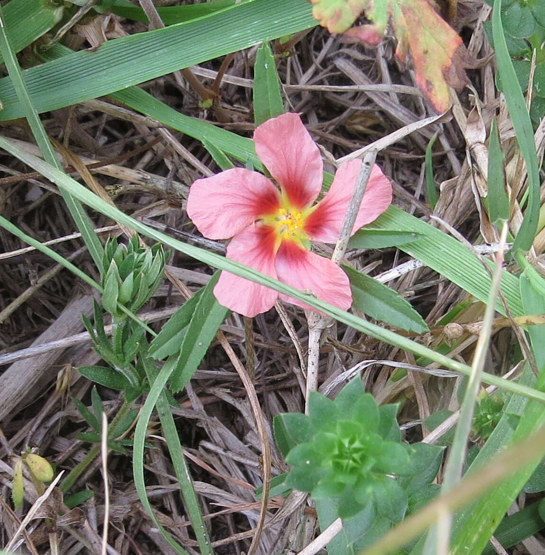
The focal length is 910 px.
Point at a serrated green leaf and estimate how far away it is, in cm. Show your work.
Location: (199, 335)
Opposite edges: (176, 392), (219, 272)
Apparent size = √((219 - 176)² + (392 - 272)²) = 127 px
Real size ≈ 1.6 cm
Depth = focal length × real size / apparent size = 910 × 1.6 / 127 = 11.5 cm
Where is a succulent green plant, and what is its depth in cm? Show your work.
Location: (355, 458)
Opposite edges: (277, 415), (429, 498)
Apparent size = √((429 - 277)² + (498 - 415)²) = 173 px
Real size ≈ 1.9 cm
Depth = focal length × real size / apparent size = 910 × 1.9 / 173 = 10.0 cm
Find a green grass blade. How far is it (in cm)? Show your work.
Location: (449, 258)
Opposite edges: (382, 213), (523, 310)
Apparent size = √((523 - 382)² + (310 - 213)²) = 171 px
Real size ≈ 2.2 cm
Depth = focal length × real size / apparent size = 910 × 2.2 / 171 = 11.7 cm
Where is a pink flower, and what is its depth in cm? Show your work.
Location: (282, 217)
Opposite edges: (234, 310), (317, 147)
Apparent size = √((317 - 234)² + (310 - 147)²) = 183 px
Real size ≈ 2.3 cm
Depth = focal length × real size / apparent size = 910 × 2.3 / 183 = 11.4 cm
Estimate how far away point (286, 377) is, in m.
0.14
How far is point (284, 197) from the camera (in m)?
0.12
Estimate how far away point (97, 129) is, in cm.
14.3
